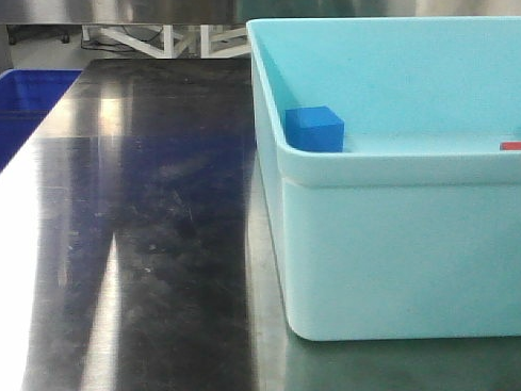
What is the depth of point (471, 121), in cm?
44.6
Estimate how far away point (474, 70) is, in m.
0.430
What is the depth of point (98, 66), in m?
0.657
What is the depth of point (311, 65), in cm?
42.4
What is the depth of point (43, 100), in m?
1.462
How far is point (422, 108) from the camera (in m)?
0.439
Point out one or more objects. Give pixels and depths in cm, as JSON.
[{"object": "red foam cube", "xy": [510, 145], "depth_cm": 44.1}, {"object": "white metal frame", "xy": [165, 41], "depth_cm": 288.5}, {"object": "blue foam cube", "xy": [320, 128], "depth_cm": 38.2}]
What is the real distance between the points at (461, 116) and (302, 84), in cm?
14.1
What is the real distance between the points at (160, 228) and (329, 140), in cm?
14.0
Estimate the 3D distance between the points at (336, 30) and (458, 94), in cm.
11.9
